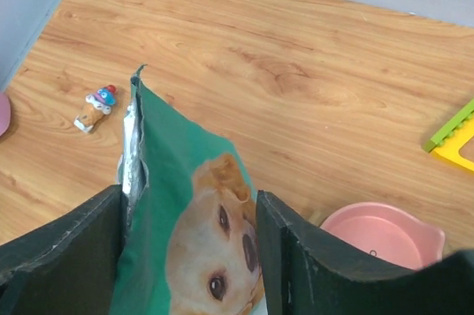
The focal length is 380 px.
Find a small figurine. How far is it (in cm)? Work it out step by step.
Position in the image: (100, 100)
Opposite edges: (75, 125), (115, 89)
Apparent size = sqrt((115 - 75)^2 + (125 - 89)^2) = 54 px
Real size ≈ 7.9 cm
Depth = focal length * real size / apparent size = 380 * 7.9 / 54 = 55.6 cm
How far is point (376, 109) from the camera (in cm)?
49.7
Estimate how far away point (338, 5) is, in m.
0.56
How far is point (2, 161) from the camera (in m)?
0.59
